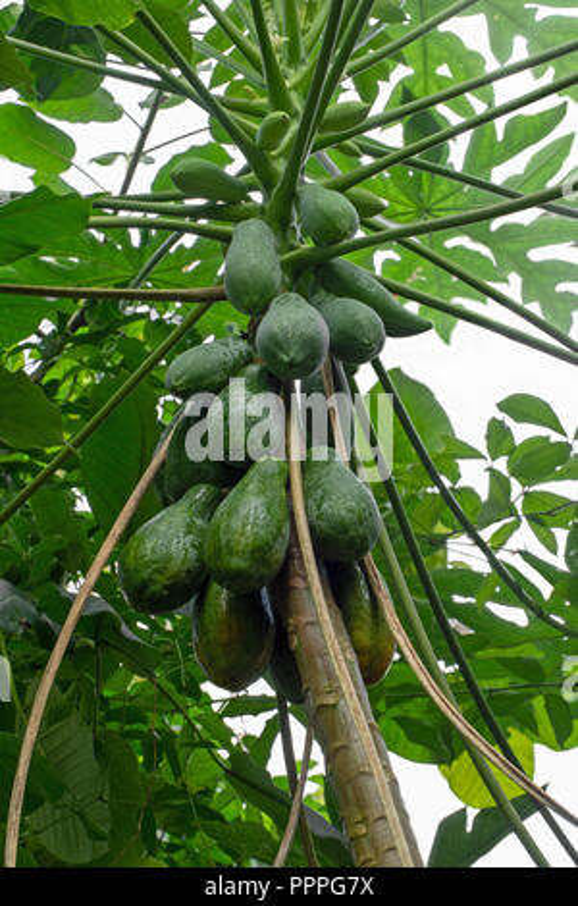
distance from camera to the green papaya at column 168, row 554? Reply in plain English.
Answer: Depth: 6.7 ft.
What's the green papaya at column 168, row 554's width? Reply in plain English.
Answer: It's about 0.4 ft across.
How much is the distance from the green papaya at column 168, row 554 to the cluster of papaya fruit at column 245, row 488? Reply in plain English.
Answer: That's roughly 0.5 ft.
